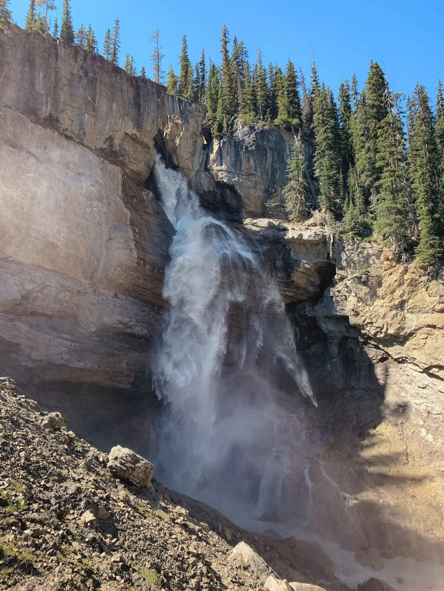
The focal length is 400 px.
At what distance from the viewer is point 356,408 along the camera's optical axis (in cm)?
2616

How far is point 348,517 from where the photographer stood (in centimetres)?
2081

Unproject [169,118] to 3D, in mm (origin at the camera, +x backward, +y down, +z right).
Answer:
(-31688, -13968, -4131)

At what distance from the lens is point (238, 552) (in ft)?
41.3

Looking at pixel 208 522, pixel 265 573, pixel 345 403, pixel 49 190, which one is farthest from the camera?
pixel 345 403

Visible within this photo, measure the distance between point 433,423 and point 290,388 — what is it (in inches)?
364

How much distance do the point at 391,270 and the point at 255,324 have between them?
393 inches

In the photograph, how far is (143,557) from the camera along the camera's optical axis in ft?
30.7

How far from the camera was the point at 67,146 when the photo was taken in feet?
77.3

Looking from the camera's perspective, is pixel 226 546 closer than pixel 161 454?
Yes

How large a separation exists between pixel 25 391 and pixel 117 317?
6.31 metres

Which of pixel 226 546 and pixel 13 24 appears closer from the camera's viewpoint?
pixel 226 546

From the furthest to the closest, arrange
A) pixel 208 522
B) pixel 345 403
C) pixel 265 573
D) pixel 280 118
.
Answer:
pixel 280 118 > pixel 345 403 > pixel 208 522 > pixel 265 573

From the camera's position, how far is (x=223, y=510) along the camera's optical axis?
71.5 ft

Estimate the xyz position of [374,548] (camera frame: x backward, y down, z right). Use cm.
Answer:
(-1970, 1238, 743)

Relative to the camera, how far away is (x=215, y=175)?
3428 cm

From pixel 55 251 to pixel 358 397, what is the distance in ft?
68.0

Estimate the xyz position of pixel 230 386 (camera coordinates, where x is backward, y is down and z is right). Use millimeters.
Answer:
(-28266, 6408, 594)

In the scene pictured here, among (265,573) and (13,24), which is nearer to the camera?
(265,573)

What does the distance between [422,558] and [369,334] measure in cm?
1255

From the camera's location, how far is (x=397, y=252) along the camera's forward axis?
26656 mm

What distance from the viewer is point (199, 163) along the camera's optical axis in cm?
3400

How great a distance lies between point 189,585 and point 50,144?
22234 mm
